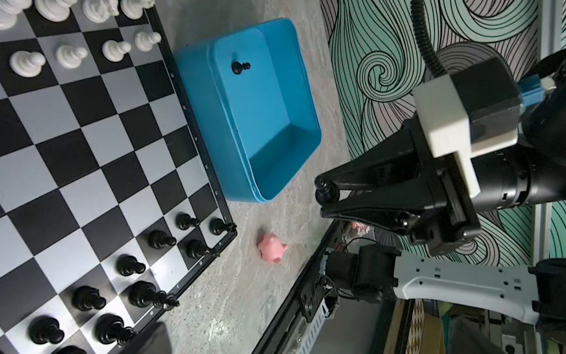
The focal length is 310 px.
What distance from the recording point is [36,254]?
232 mm

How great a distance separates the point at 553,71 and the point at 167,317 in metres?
0.388

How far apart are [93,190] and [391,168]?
0.237m

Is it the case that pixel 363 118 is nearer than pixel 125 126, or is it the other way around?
pixel 125 126

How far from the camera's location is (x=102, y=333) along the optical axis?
26.2 cm

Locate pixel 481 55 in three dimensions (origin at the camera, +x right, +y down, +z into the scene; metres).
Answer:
(0.416, -0.236, 0.595)

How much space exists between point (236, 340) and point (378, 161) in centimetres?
31.1

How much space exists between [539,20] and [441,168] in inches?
20.95

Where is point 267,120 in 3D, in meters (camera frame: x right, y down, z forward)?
(-0.021, -0.081, 0.469)

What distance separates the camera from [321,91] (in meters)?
0.630

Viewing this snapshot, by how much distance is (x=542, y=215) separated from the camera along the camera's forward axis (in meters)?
0.668

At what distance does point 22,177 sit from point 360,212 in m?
0.238

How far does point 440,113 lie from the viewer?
151 mm

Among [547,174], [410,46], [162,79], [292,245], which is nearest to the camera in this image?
[547,174]

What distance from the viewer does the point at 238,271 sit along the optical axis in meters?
0.424

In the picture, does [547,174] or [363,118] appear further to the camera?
[363,118]

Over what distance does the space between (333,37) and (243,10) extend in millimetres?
348

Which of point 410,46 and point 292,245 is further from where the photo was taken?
point 410,46

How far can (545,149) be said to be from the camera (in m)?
0.199

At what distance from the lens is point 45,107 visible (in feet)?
0.771

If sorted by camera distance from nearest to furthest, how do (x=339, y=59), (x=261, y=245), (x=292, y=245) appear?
(x=261, y=245) < (x=292, y=245) < (x=339, y=59)

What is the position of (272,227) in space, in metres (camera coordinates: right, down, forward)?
(-0.014, 0.072, 0.484)

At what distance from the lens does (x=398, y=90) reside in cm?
70.1
